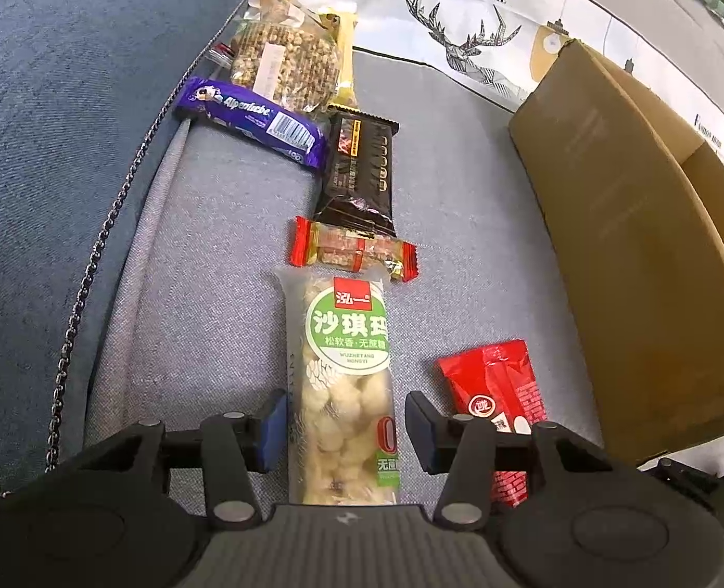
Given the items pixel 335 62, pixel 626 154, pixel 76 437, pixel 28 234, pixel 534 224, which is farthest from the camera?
pixel 534 224

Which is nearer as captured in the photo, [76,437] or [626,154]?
[76,437]

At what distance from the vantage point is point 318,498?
12.0 cm

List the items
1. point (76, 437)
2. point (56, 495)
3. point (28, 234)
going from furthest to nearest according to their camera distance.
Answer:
1. point (76, 437)
2. point (28, 234)
3. point (56, 495)

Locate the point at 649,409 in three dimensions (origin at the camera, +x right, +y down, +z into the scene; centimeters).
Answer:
(17.7, 6.9, 18.0)

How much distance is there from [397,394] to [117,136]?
0.18 metres

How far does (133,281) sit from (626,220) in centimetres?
29.7

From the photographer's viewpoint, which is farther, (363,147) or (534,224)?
(534,224)

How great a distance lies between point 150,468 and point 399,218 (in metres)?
0.21

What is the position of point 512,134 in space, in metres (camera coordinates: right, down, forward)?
(0.154, -0.164, 0.351)

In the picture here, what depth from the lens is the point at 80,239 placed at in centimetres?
11.9

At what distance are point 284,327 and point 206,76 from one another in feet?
0.71

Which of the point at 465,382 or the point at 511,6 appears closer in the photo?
the point at 465,382

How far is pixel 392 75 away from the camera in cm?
33.2

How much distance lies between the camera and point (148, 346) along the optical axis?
6.35 inches

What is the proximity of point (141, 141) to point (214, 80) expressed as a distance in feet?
0.29

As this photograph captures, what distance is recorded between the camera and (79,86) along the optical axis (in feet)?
0.30

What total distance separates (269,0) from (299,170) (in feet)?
0.61

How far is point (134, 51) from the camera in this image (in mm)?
124

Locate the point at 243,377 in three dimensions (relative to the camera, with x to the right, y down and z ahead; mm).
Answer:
(-54, 38, 167)

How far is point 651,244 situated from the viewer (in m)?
0.19

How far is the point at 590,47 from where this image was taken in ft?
0.86

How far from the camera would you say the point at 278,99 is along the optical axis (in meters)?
0.24
